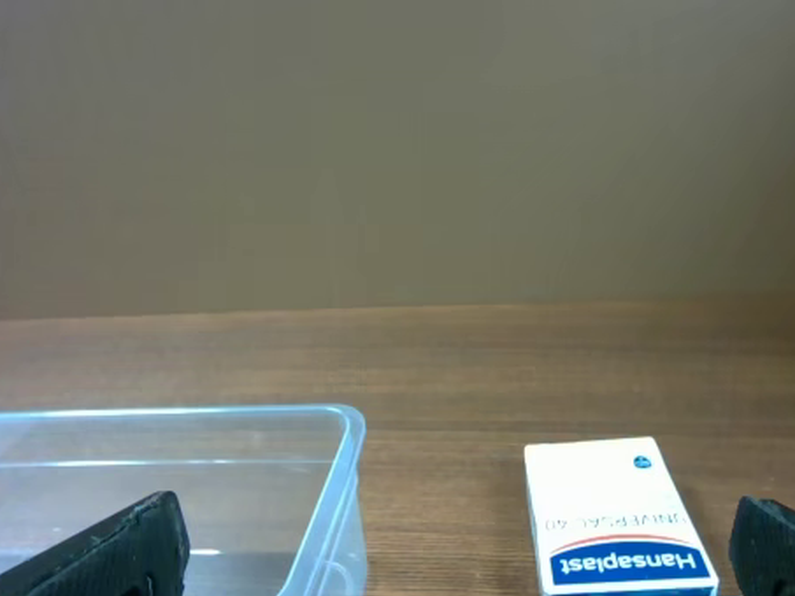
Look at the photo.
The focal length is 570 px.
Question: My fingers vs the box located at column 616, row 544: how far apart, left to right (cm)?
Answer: 7.0 cm right

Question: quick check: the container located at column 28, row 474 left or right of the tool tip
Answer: Left

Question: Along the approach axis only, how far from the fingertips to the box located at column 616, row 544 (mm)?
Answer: 136 mm

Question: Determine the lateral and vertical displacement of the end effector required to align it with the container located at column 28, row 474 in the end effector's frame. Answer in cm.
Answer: 25.2 cm left and 14.4 cm down

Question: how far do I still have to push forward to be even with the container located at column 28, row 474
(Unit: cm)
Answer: 17.8 cm

